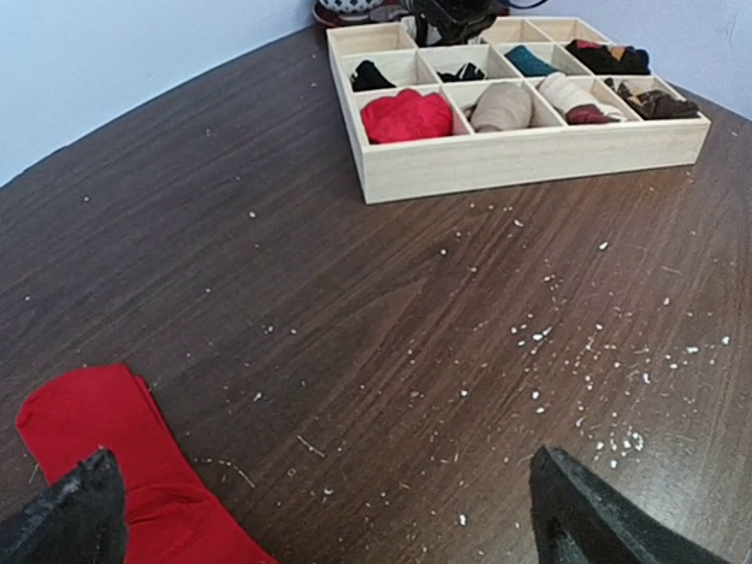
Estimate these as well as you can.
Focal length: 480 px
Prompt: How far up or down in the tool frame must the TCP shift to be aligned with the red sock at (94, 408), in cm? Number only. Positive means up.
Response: -10.9

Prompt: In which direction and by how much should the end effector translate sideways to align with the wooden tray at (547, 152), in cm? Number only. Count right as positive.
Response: +17.3

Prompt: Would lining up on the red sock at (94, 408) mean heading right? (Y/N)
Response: N

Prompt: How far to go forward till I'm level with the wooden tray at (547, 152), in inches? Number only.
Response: 11.2

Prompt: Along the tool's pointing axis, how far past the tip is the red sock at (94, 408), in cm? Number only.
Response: 11.6

